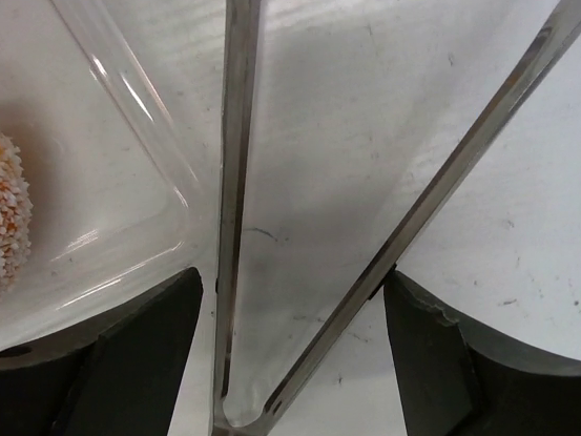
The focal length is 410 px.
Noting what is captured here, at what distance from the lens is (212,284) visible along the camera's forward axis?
171 millimetres

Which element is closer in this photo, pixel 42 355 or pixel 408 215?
pixel 42 355

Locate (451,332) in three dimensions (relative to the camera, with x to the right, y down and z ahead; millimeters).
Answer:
(35, 25, 86)

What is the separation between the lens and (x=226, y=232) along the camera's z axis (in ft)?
0.53

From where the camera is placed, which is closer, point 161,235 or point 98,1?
point 98,1

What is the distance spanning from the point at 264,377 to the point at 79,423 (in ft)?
0.41

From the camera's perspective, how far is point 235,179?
15.4cm

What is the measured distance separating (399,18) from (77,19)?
0.341 feet

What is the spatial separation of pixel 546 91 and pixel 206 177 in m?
0.12

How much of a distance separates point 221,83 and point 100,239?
0.259 feet

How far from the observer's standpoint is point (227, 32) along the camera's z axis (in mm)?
136

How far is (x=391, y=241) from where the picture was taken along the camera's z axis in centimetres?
16.0

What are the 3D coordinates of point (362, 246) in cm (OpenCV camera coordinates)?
(2.9, 1.1, 16.2)

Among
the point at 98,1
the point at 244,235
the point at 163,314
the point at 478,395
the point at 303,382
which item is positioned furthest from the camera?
the point at 303,382

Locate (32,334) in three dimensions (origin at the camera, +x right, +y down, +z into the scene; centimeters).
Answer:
(-11.6, 5.2, 18.6)

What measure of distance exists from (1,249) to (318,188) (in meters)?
0.11

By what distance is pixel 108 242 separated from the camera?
16.6cm

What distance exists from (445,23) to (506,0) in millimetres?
19

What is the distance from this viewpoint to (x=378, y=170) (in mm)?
150

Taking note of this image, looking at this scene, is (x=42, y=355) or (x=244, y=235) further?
(x=244, y=235)

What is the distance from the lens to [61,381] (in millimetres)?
68

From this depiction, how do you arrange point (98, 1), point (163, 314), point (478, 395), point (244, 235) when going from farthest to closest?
point (244, 235), point (98, 1), point (163, 314), point (478, 395)

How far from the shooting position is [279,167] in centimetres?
15.2
